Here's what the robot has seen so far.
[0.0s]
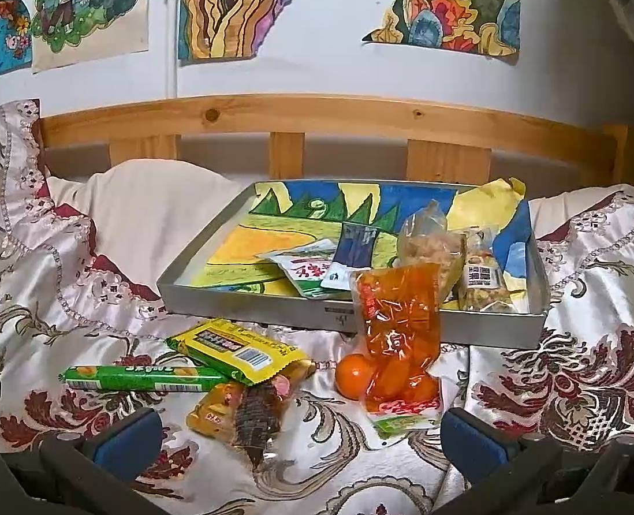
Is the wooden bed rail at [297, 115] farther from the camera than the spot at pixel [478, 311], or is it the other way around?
the wooden bed rail at [297, 115]
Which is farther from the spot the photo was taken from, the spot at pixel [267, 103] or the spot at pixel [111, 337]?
the spot at pixel [267, 103]
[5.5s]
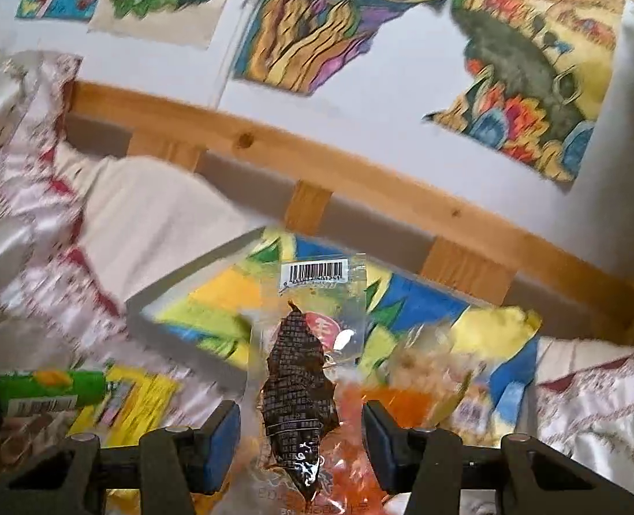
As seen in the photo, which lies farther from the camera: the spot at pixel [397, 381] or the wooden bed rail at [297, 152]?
the wooden bed rail at [297, 152]
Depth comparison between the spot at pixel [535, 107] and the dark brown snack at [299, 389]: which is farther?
the spot at pixel [535, 107]
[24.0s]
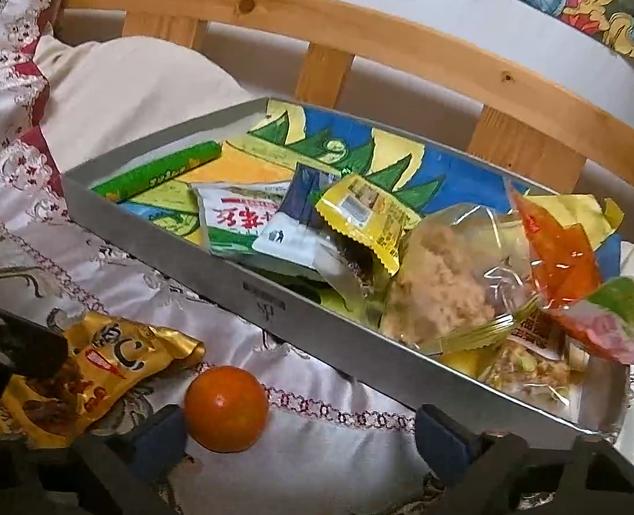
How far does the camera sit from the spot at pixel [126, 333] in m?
approximately 0.176 m
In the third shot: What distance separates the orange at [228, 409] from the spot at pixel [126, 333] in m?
approximately 0.063 m
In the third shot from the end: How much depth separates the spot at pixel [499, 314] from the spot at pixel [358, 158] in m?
approximately 0.285 m
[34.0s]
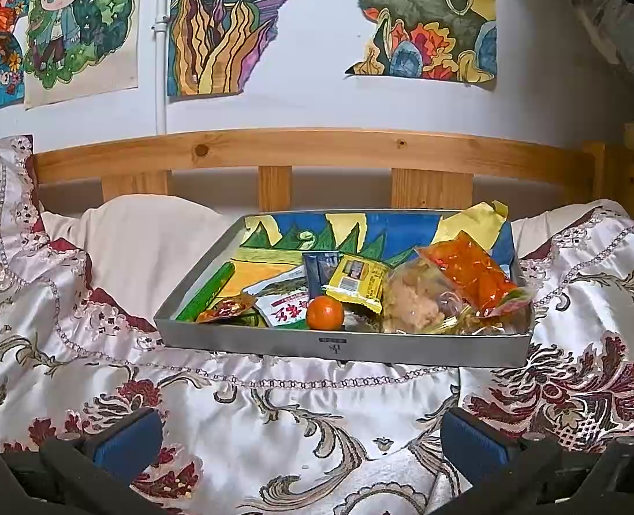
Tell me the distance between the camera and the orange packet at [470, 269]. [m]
approximately 0.355 m
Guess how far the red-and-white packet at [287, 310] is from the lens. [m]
approximately 0.418 m
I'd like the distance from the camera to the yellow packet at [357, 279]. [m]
approximately 0.409 m
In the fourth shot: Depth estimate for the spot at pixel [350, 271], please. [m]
approximately 0.428 m
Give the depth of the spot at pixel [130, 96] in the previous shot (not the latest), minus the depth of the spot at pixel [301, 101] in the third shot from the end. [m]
-0.207 m
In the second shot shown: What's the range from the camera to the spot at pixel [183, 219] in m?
approximately 0.504 m
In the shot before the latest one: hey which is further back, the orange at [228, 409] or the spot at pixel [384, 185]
the spot at pixel [384, 185]
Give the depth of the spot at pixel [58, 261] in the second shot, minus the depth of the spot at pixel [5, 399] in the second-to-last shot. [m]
0.238 m
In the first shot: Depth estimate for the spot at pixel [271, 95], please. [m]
approximately 0.558 m
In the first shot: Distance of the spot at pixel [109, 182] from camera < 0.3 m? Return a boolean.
false
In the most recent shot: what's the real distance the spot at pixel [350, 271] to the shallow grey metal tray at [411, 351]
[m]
approximately 0.116 m
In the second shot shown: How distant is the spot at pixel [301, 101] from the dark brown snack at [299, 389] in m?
approximately 0.519 m
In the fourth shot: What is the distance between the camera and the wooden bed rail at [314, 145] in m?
approximately 0.580 m
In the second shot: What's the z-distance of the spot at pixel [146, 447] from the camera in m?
approximately 0.080 m
